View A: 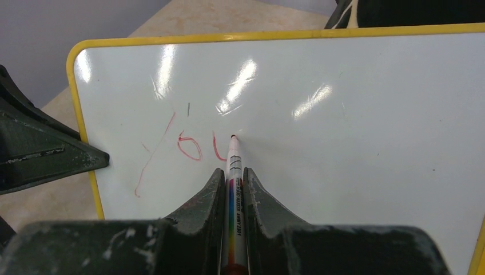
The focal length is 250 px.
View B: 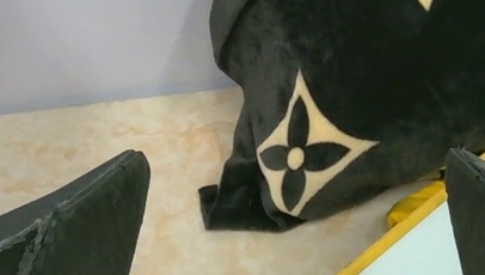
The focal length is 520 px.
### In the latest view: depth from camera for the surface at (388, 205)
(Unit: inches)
Roughly 23.7 inches.

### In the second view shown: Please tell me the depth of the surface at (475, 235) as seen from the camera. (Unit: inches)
Roughly 4.8 inches.

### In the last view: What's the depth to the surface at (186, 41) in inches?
Roughly 27.7 inches.

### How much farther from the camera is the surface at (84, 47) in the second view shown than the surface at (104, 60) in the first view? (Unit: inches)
19.2 inches.

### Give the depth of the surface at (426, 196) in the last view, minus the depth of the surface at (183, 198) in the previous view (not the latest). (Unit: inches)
13.3 inches.

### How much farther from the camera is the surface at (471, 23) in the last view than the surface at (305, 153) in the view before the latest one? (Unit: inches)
12.0 inches.

